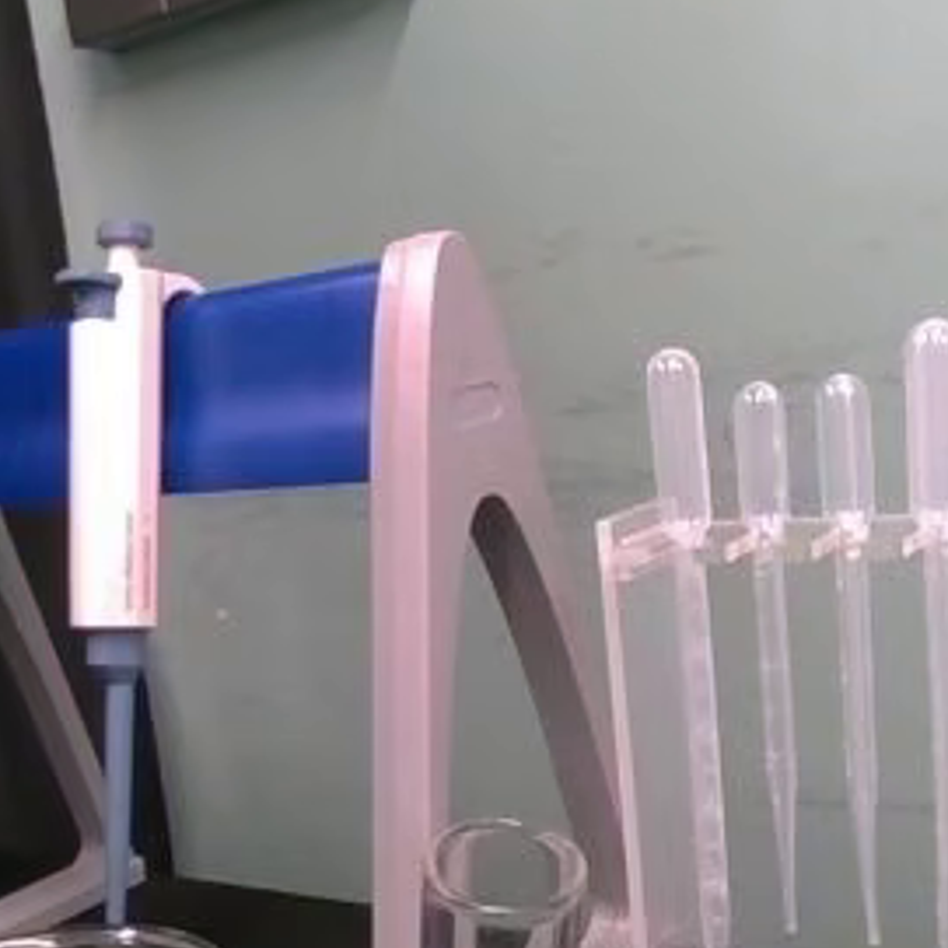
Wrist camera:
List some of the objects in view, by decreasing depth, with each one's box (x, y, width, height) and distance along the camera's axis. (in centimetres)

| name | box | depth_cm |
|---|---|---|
| white and blue micropipette | [66, 220, 95, 707] | 45.1 |
| white and blue micropipette | [731, 381, 67, 553] | 37.0 |
| white and blue micropipette | [819, 374, 63, 571] | 35.2 |

